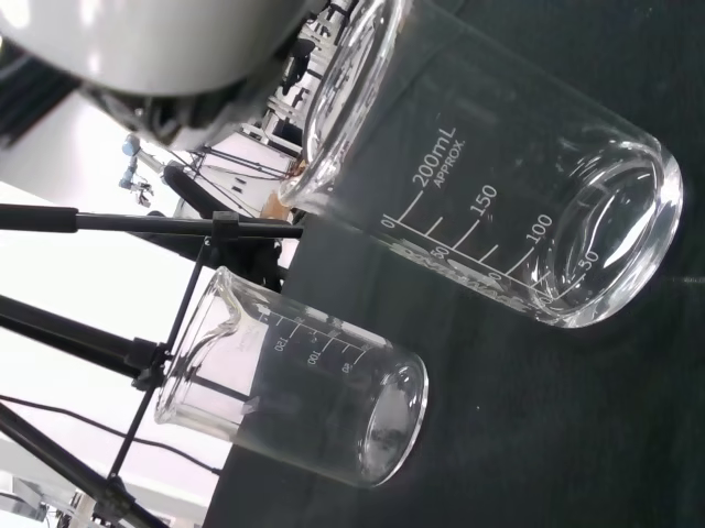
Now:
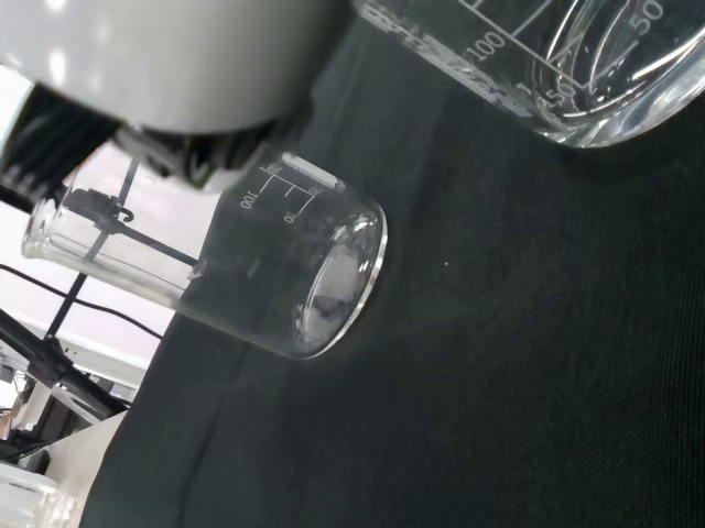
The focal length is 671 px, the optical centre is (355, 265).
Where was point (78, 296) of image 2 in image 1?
[136, 435]
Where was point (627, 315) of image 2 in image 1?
[607, 453]
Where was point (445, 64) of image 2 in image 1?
[464, 282]
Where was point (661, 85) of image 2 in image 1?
[613, 288]
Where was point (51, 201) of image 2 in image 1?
[178, 384]
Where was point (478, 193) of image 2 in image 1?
[496, 351]
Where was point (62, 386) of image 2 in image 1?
[125, 521]
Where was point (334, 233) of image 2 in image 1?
[382, 379]
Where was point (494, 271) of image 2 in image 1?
[515, 416]
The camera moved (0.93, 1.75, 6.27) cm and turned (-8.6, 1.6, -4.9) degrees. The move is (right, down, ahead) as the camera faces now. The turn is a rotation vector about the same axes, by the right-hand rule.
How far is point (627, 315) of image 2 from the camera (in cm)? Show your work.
In image 1: (607, 453)
Lens distortion: small
Without the rotation = (607, 453) rotated by (8.6, -1.6, 4.9) degrees = (566, 366)
Shift in x = 566 - 627 = -61 px
Pixels from centre = 566 - 355 = 211 px
Depth = (focal length · move right - pixels from centre · move ahead) / shift = (671 · 0.93 - 211 · 6.27) / (-61) = (624.03 - 1322.97) / (-61) = -698.94 / (-61) = 11.5 cm
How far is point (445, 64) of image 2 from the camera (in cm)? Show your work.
In image 1: (464, 282)
Lens distortion: small
Without the rotation = (464, 282) rotated by (8.6, -1.6, 4.9) degrees = (448, 190)
Shift in y = 190 - 64 = 126 px
Pixels from centre = 190 - 265 = -75 px
Depth = (focal length · move down - pixels from centre · move ahead) / shift = (671 · 1.75 - (-75) · 6.27) / 126 = (1174.25 - (-470.25)) / 126 = 1644.5 / 126 = 13.1 cm
